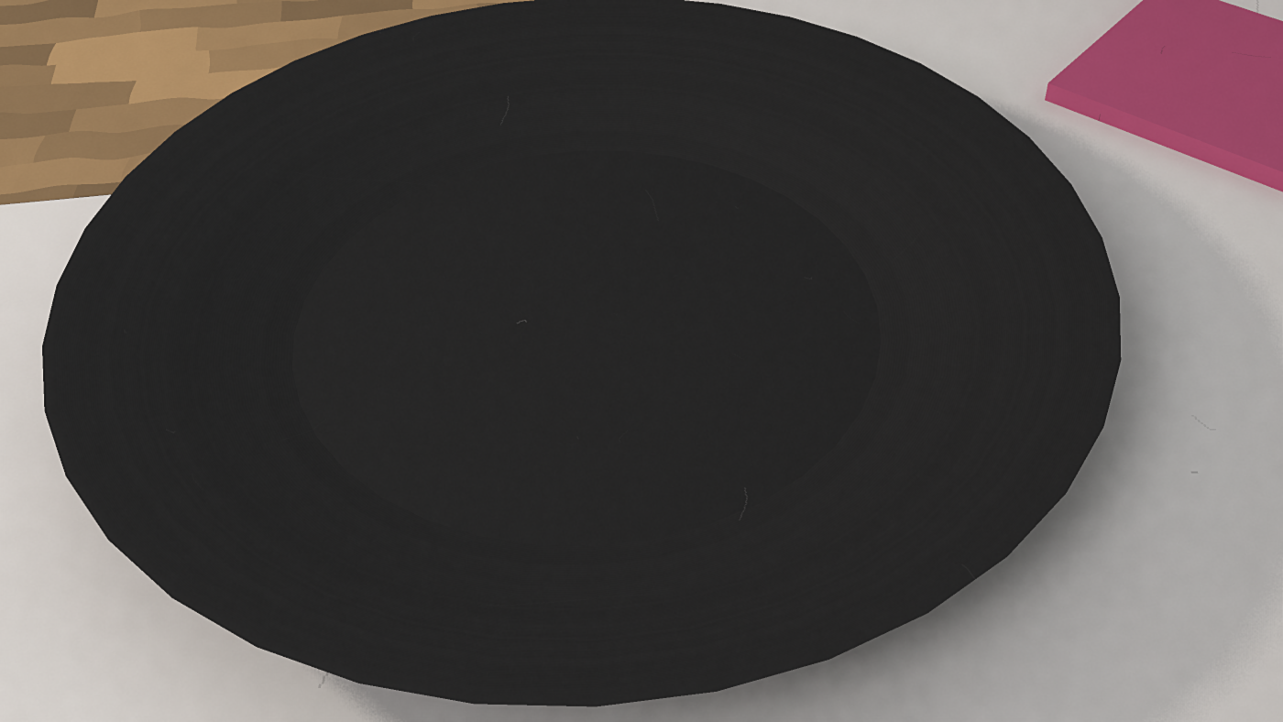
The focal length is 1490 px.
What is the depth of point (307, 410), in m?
0.377
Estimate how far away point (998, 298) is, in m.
0.387
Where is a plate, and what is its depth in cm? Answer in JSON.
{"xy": [581, 351], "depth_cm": 39.1}
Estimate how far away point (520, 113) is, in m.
0.463
